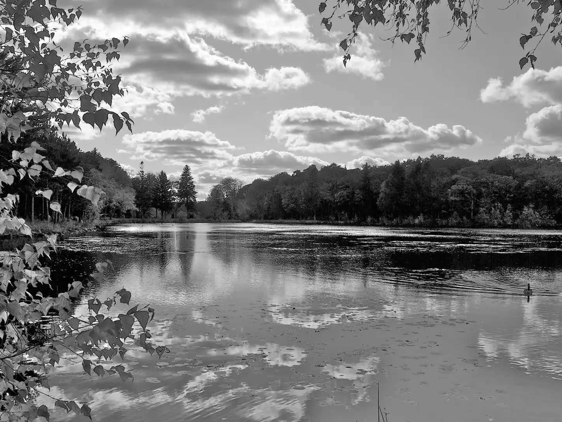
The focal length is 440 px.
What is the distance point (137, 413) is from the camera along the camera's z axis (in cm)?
711

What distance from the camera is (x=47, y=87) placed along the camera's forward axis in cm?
362

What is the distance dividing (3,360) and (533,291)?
20110mm

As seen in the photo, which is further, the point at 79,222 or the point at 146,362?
the point at 79,222

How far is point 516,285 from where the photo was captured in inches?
805

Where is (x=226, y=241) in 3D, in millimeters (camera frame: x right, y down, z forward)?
(-6035, 3401, 49119)

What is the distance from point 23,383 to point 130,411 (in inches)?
153

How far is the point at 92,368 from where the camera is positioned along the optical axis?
10150 mm

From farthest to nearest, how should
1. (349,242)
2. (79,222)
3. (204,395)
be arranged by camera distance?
(79,222)
(349,242)
(204,395)

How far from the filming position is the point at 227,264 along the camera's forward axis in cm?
2777

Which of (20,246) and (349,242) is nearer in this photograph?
(20,246)

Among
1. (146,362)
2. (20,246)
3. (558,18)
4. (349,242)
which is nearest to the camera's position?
(558,18)

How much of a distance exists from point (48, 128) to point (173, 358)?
6195 millimetres

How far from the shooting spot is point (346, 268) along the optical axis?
26.5 m

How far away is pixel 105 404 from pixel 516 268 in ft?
82.5

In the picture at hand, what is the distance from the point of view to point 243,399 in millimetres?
7700

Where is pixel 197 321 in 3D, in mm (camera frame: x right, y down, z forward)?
(-2495, 3286, 13199)

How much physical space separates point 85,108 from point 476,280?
22.0 meters

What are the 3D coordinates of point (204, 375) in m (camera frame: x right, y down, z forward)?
(-1.51, 3.25, 8.76)

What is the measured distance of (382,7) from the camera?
5.35 m

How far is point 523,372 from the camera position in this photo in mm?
9111

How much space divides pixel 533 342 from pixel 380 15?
9.64 meters
